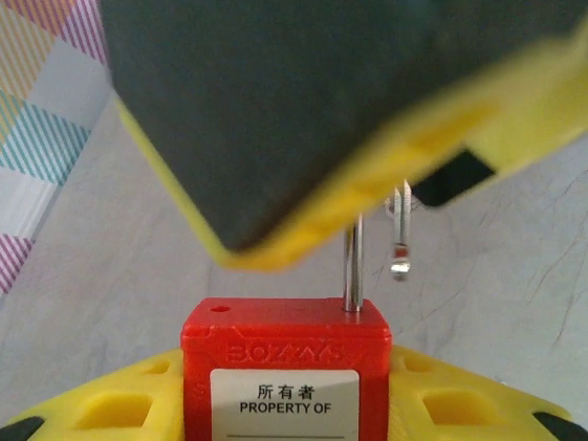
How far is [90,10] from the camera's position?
0.49 metres

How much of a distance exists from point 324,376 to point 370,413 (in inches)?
0.42

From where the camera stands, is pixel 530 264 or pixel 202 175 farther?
pixel 530 264

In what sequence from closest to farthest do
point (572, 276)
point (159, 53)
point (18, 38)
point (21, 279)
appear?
point (159, 53) < point (572, 276) < point (18, 38) < point (21, 279)

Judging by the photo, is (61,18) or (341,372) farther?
(61,18)

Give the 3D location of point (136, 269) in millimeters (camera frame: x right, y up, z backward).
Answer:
(-157, -49, -406)

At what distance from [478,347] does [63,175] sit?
21.68 inches

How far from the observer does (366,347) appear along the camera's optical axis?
73 mm

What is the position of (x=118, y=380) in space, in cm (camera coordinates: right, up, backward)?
(-3.2, -2.9, -7.4)

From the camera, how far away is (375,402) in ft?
0.25

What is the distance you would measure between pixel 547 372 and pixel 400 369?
0.551ft

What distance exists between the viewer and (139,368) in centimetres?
7.9

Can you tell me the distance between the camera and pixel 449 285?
9.44 inches

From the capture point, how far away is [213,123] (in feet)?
0.14

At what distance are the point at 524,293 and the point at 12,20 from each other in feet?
1.85

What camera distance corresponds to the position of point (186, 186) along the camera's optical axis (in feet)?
0.17

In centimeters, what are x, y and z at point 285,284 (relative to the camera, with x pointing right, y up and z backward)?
(-0.6, -4.7, -30.3)

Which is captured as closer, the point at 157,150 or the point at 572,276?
the point at 157,150

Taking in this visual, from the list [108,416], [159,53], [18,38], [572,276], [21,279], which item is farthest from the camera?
[21,279]

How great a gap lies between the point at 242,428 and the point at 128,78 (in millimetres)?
61

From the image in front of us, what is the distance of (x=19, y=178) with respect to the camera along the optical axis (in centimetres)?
52.2

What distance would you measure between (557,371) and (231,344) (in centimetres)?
19.6

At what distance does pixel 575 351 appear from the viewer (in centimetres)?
20.0
